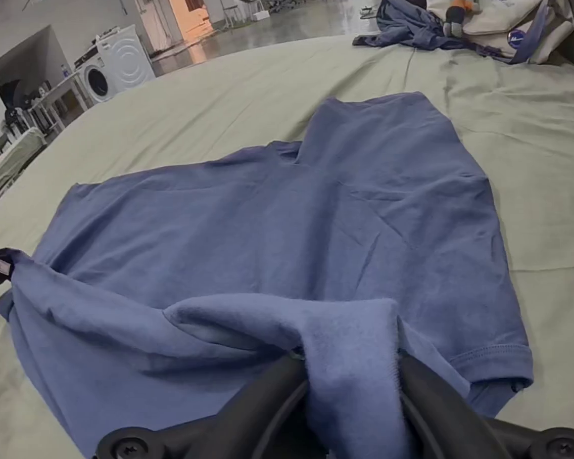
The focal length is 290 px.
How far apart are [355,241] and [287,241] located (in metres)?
0.05

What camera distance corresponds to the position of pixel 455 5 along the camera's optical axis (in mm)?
431

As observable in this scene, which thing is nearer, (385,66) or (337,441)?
(337,441)

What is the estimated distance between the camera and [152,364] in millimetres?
185

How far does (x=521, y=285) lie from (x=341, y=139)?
8.46 inches

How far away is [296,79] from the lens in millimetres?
503

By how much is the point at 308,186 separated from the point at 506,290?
177mm

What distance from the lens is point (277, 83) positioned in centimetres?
51.0

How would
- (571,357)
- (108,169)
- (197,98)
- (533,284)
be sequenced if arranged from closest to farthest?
(571,357) → (533,284) → (108,169) → (197,98)

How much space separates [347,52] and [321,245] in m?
0.55

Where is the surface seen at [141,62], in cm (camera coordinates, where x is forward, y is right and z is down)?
(263.2, -171.1, -178.4)

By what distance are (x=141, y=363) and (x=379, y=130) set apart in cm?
30.8

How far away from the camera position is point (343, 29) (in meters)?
2.85

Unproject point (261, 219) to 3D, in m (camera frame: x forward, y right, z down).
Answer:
(0.249, -0.022, -0.008)

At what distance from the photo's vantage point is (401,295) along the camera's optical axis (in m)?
0.17

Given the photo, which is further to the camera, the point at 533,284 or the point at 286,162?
the point at 286,162

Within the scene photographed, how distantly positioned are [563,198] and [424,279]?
0.526 ft

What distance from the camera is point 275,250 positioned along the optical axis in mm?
220

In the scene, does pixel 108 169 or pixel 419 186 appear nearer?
pixel 419 186

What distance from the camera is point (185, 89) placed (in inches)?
27.57

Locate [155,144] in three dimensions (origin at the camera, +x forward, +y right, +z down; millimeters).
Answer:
(486, -247, -150)

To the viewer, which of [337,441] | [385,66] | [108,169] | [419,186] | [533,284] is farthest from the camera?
[108,169]

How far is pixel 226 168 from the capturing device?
318 millimetres
